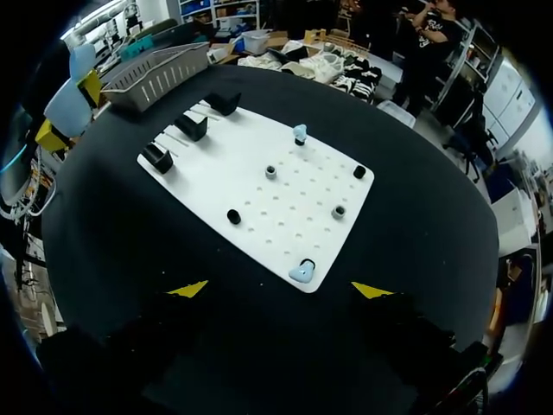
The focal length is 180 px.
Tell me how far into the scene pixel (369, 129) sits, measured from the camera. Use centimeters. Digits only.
24.2
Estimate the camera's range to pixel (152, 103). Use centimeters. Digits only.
27.4
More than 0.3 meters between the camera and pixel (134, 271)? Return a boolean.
false
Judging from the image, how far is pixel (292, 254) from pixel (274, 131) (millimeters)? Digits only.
155
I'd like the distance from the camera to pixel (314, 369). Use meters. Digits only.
0.128
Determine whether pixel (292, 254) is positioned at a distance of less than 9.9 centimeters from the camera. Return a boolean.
false
